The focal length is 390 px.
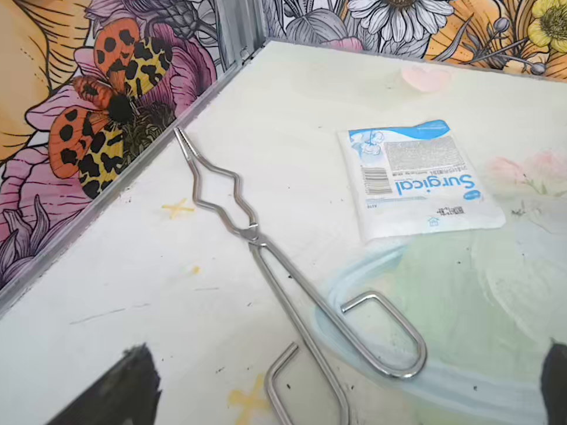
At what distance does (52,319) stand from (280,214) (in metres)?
0.134

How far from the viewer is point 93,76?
1.118 feet

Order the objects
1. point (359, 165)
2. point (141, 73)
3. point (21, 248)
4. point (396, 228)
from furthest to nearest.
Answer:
1. point (141, 73)
2. point (21, 248)
3. point (359, 165)
4. point (396, 228)

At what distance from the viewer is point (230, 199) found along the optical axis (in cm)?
29.0

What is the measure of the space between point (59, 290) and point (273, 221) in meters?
0.126

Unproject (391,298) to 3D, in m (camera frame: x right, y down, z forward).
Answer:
(0.062, 0.045, 0.225)

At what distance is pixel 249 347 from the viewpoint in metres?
0.222

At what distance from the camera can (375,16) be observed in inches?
16.54

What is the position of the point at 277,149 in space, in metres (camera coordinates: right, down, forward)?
(-0.003, -0.049, 0.321)

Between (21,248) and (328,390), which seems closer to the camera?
(328,390)

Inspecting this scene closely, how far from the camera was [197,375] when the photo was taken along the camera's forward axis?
0.712 feet

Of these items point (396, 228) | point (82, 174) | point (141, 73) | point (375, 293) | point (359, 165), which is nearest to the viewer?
point (375, 293)

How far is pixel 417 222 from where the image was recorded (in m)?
0.249

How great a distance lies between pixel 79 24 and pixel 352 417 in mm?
316

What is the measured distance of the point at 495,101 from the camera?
0.328 metres

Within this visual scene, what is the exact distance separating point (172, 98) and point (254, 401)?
0.315 metres

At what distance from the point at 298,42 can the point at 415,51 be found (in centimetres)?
15.2

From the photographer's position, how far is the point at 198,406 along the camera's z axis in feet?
0.683

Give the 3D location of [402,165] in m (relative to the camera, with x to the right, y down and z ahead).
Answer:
(0.090, -0.033, 0.283)

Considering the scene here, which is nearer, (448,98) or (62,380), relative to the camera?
(62,380)

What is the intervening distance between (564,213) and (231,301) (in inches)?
8.72

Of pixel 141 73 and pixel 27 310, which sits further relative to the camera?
pixel 141 73

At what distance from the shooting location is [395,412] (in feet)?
0.624
